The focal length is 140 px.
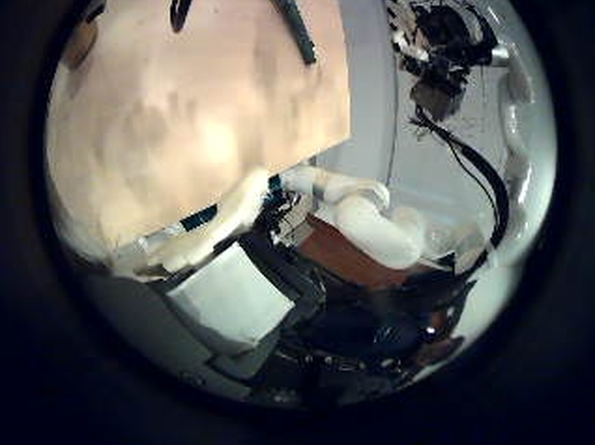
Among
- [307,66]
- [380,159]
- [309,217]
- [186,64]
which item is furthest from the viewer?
[309,217]

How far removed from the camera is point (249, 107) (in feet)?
0.744

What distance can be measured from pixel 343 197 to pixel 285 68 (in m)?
0.378

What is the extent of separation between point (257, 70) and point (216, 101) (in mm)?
126

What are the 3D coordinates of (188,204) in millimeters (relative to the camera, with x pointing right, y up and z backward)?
(-231, 13, -266)

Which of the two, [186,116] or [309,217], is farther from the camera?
[309,217]

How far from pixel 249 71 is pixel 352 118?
1.009 metres

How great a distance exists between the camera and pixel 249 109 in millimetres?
229

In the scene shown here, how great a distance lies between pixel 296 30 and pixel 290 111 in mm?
242

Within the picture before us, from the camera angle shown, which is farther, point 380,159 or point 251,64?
point 380,159

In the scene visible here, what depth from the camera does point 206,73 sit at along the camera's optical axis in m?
0.128

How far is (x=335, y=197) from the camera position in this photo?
36.6 centimetres

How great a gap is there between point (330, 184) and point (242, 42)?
417mm

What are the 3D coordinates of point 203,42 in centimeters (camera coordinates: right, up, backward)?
(-19.2, 28.7, -7.4)

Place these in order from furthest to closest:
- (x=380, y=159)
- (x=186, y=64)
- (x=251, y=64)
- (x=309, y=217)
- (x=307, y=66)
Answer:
(x=309, y=217)
(x=380, y=159)
(x=307, y=66)
(x=251, y=64)
(x=186, y=64)

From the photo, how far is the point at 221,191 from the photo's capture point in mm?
304

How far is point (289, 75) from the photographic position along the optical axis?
0.226 metres

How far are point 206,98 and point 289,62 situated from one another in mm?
247

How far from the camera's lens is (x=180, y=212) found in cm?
26.3

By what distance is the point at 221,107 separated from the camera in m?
0.192

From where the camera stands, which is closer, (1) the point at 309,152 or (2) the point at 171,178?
(2) the point at 171,178

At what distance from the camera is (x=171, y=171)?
0.674 feet

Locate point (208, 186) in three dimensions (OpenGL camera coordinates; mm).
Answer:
(-192, 61, -275)
